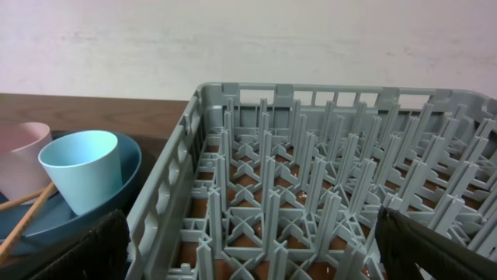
**Question:** Is the wooden chopstick at (12, 238) inside 12 cm of the manipulator's finger tips? True or false?
**Answer:** False

**Question:** What direction, left or right, puts the gripper in line with the pink cup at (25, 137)?
**Answer:** Left

**Question:** What distance along the pointing axis separates the jaws from the pink cup?
**Answer:** 20.8 cm

